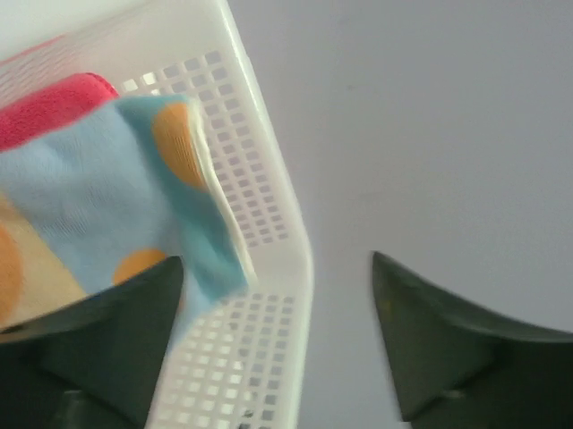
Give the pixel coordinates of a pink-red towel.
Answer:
(54,112)

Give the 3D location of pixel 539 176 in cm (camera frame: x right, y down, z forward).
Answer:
(19.2, -3.1, 26.7)

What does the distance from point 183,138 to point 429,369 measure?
0.441 ft

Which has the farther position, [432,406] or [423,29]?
[423,29]

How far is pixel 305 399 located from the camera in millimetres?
404

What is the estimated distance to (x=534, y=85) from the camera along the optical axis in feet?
0.810

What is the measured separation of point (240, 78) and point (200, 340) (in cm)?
20.0

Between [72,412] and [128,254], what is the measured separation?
12.5 cm

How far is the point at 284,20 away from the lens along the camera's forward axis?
269 mm

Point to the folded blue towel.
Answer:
(98, 197)

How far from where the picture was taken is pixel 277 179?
0.273 meters

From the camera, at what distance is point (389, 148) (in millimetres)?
286

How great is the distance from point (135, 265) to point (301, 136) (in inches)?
6.69

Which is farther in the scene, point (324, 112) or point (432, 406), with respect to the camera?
point (324, 112)

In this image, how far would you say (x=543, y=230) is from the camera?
0.280m

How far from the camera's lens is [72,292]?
167 millimetres

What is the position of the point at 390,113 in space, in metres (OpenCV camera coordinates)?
(0.080, -0.081, 0.276)

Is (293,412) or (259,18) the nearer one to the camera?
(293,412)

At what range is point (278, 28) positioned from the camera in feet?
0.893
